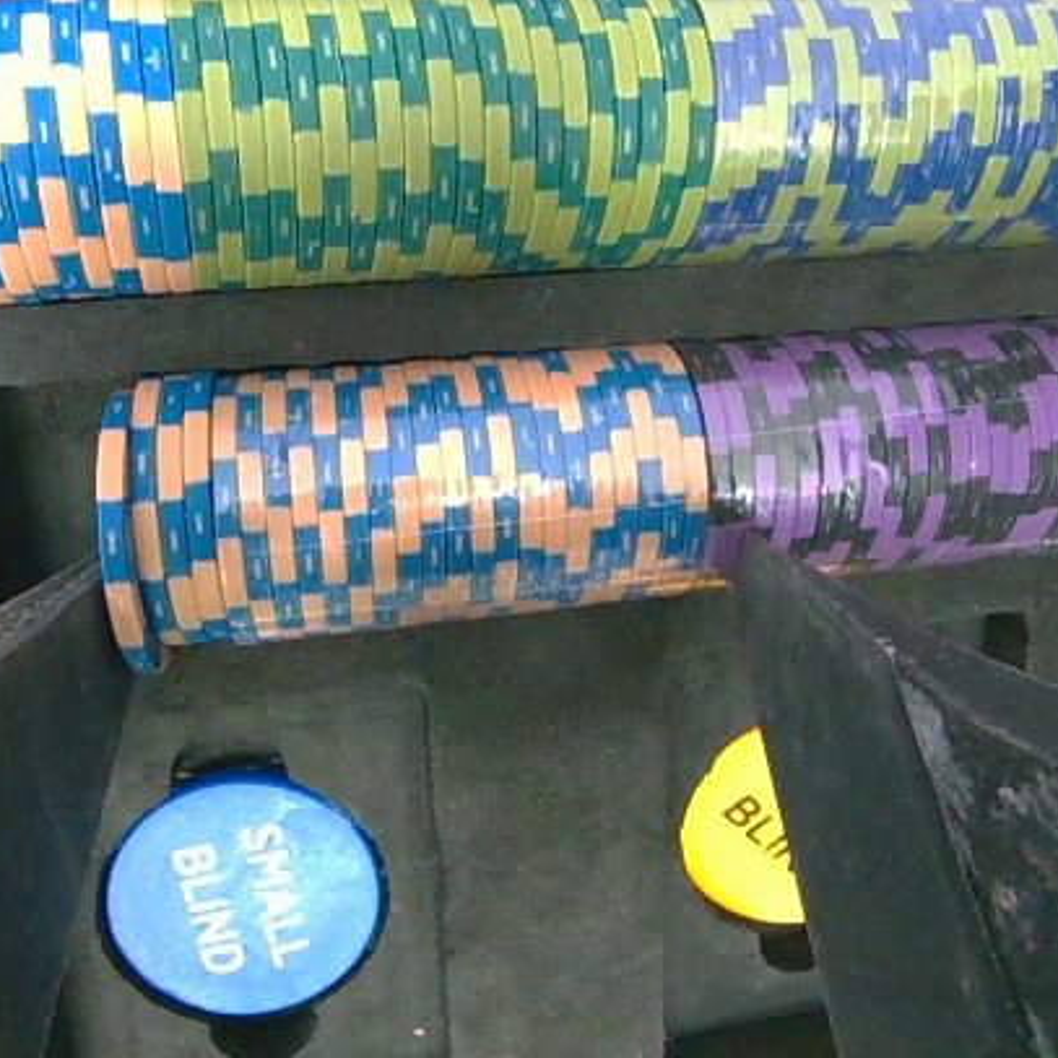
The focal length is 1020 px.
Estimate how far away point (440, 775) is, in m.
0.167
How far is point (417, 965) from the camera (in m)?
0.190
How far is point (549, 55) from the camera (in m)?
0.127
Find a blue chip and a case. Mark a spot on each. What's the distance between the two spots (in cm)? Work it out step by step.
Blue chip: pixel (248, 887), depth: about 18.3 cm
Case: pixel (518, 760), depth: about 16.9 cm
Offset across the image: about 5.6 cm
Depth offset = 18.3 - 16.9 = 1.4 cm
Straight-line distance = sqrt(offset across the image^2 + depth offset^2) = sqrt(5.6^2 + 1.4^2) = 5.8 cm
